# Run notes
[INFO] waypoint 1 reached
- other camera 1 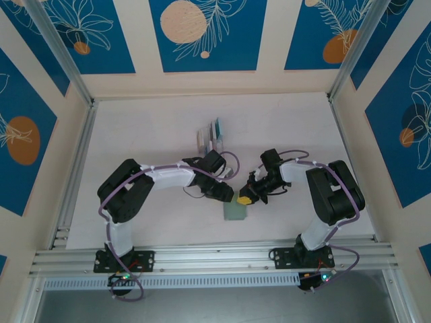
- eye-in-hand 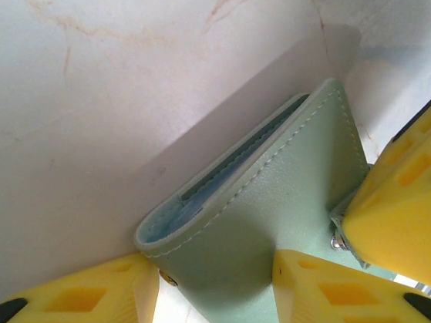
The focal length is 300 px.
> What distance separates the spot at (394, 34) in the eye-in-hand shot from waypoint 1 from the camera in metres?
around 0.128 m
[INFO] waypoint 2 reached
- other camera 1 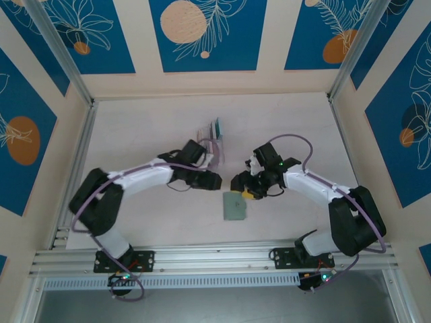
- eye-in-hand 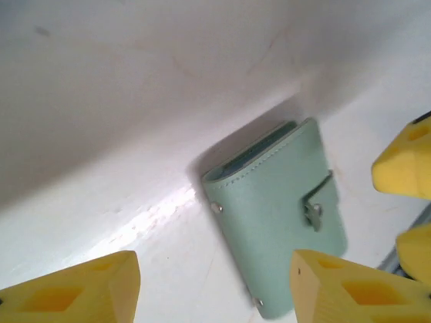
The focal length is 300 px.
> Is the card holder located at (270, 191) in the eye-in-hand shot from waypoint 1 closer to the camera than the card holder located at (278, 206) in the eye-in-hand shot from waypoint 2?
yes
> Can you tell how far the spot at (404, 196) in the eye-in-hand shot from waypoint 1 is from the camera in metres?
around 0.076 m
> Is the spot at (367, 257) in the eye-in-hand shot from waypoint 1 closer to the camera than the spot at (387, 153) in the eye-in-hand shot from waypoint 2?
yes
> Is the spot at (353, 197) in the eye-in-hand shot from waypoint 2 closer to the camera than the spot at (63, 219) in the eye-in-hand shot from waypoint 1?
no
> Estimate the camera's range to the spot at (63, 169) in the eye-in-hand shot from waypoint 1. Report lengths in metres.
around 0.074 m
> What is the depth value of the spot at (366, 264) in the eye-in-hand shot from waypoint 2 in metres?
around 0.272 m
